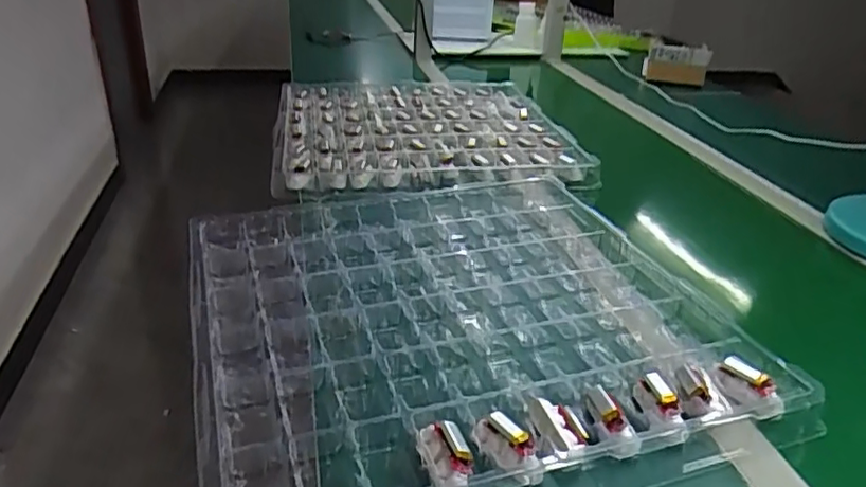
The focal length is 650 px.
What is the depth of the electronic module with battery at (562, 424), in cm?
48.4
